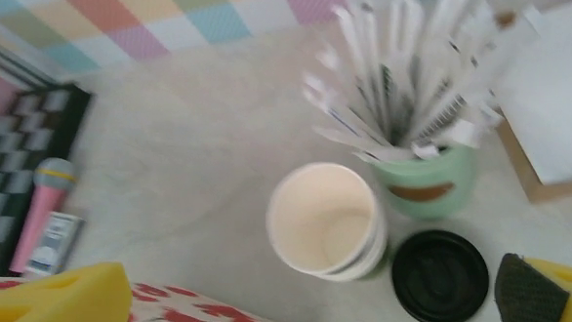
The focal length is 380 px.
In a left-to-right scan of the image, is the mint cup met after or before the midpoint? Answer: after
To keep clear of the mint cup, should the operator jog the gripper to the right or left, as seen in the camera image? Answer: left
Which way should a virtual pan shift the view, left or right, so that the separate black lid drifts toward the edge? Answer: left
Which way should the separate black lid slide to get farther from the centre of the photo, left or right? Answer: right
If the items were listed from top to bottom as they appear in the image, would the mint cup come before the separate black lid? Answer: yes
